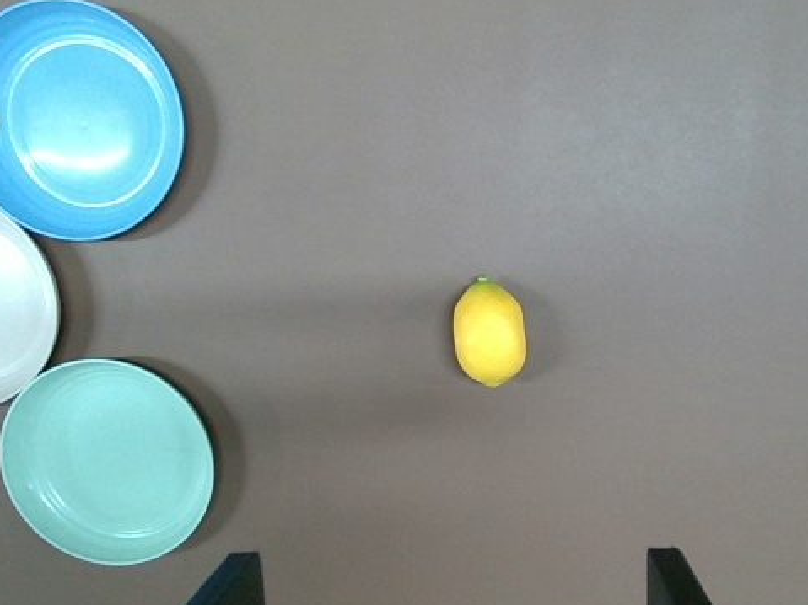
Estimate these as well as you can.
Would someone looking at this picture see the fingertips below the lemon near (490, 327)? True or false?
true

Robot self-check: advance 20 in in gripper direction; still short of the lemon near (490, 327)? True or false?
false

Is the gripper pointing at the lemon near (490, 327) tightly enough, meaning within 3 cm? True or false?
true

